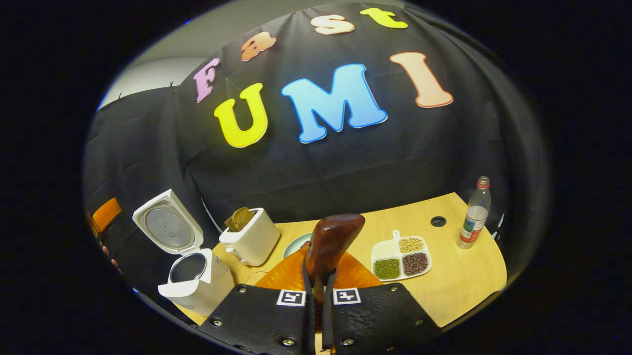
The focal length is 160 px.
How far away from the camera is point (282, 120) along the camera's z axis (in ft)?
1.911

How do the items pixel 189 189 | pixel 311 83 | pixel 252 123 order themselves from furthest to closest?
pixel 189 189 > pixel 252 123 > pixel 311 83

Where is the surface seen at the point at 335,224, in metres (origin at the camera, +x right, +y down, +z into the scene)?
(0.010, 0.027, 0.082)

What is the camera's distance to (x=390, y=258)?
13.10 inches

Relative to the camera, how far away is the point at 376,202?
1.936 ft

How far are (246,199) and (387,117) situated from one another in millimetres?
770

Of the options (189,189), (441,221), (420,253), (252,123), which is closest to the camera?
(420,253)

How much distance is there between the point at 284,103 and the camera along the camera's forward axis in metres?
0.554

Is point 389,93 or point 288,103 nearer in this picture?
point 389,93

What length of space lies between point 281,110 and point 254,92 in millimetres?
185

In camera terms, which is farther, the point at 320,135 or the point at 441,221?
the point at 320,135

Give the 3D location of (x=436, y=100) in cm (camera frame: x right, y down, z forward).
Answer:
(42.3, -31.7, 36.4)

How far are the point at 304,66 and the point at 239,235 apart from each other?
0.744m

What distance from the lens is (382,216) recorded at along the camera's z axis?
0.525m

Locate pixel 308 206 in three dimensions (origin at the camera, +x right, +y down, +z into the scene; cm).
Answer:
(-3.6, 13.2, 69.6)

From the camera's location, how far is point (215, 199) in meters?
0.834

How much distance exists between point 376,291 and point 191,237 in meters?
0.563

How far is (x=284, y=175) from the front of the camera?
67.0 cm

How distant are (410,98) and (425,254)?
0.543 meters

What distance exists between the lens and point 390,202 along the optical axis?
569 mm

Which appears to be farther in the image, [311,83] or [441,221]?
[311,83]

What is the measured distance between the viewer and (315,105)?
20.51 inches

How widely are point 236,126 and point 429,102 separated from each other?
814 mm
